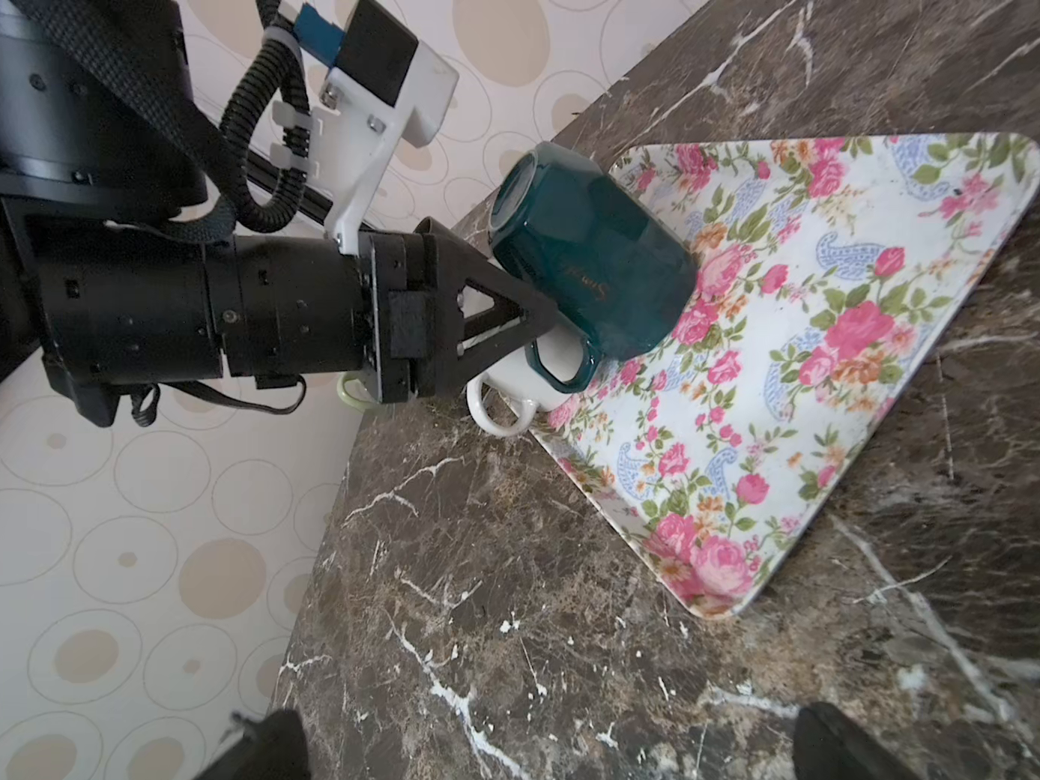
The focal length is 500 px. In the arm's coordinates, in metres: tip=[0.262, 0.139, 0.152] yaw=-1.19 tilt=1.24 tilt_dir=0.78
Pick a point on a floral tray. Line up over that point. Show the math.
Floral tray: at (847, 235)
Where the gripper would land: (857, 763)
Offset right in the image ≈ 0.064 m
Offset up in the image ≈ 0.201 m
Image right, in the arm's axes = (cos(yaw), sin(yaw)) = (cos(-1.19), sin(-1.19)) = (0.372, -0.928)
Image up, in the arm's axes = (-sin(yaw), cos(yaw)) = (0.928, 0.372)
Move = offset right · image right + offset up · image up = 0.064 · (0.372, -0.928) + 0.201 · (0.928, 0.372) = (0.210, 0.015) m
New position = tip + move = (0.262, 0.139) + (0.210, 0.015) = (0.472, 0.154) m
Length of the move = √(0.210² + 0.015²) = 0.211 m
Lined up already (within 0.02 m)? 0.211 ≥ 0.02, so no
